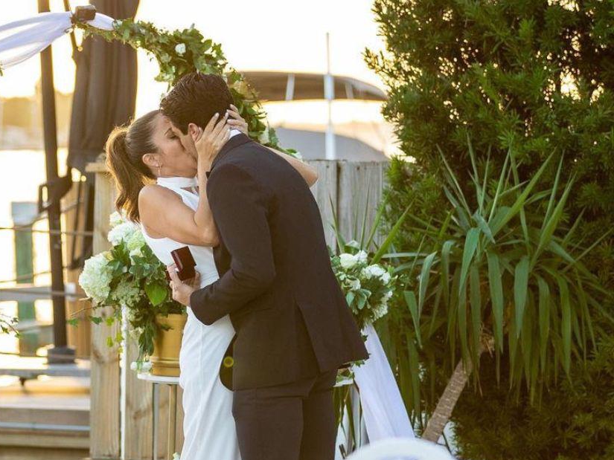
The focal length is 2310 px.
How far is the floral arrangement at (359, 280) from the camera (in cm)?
770.9
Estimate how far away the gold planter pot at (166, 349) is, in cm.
809.3
